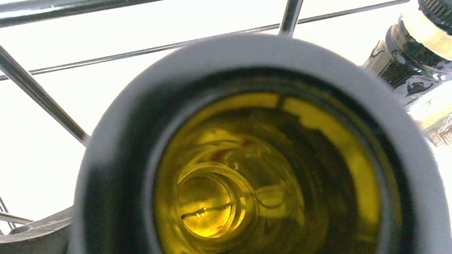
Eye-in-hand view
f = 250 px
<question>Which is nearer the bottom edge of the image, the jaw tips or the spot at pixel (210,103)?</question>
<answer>The jaw tips</answer>
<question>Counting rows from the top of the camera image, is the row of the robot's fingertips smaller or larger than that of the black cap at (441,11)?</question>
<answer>Larger</answer>
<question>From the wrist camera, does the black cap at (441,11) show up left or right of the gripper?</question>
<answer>Right</answer>
